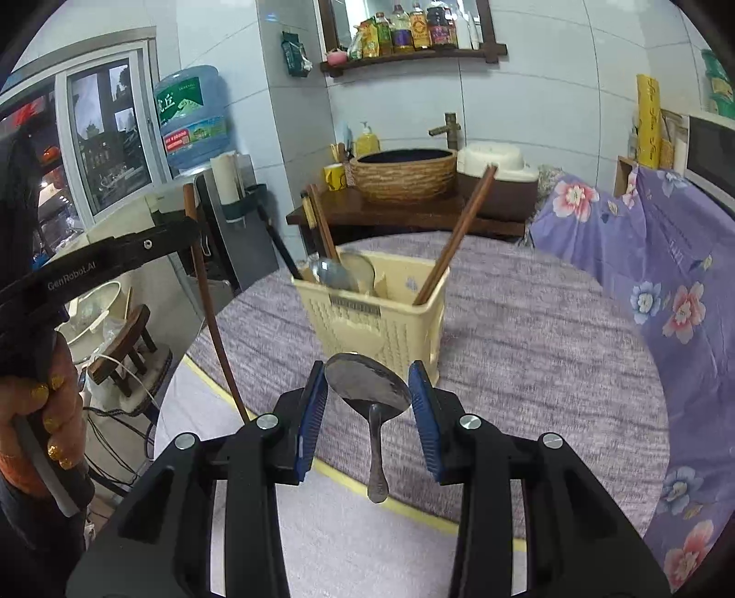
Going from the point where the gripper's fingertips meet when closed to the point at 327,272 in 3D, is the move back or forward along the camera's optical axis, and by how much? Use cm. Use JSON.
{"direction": "forward", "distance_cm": 12.0}

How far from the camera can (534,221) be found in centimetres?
66.0

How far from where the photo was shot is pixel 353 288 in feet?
0.825

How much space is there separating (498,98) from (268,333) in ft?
3.728

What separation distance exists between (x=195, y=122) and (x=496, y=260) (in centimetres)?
100.7

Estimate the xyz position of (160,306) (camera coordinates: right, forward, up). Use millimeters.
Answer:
(-884, 963, -41)

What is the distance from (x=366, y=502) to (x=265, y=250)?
1.076 m

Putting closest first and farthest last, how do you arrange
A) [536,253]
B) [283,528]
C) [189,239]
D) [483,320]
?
[189,239], [283,528], [483,320], [536,253]

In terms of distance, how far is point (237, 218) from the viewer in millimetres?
855

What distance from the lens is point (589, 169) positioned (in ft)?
2.665

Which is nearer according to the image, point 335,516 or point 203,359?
point 335,516

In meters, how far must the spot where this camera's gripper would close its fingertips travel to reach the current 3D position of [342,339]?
0.164

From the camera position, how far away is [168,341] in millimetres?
1009

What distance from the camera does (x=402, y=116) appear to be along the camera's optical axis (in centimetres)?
101.1

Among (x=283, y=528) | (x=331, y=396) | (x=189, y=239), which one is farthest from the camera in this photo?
(x=331, y=396)

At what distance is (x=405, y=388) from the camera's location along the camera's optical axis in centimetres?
12.4

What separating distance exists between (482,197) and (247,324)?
1.413 feet

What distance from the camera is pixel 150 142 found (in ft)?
2.558

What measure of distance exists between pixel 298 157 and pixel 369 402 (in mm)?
1067

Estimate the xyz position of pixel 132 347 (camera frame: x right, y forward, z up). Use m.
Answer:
(-0.575, 0.502, -0.124)

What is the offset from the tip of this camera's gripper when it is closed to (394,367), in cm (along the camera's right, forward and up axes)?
(2.5, 15.0, -3.5)

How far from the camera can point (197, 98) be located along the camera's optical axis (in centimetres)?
65.0

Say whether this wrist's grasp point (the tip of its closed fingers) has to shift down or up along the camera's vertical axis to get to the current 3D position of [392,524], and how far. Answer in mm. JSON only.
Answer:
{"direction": "down", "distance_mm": 177}

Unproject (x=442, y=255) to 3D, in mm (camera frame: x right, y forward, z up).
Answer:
(67, 248, 37)

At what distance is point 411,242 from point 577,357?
0.435 metres

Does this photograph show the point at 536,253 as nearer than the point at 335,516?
No
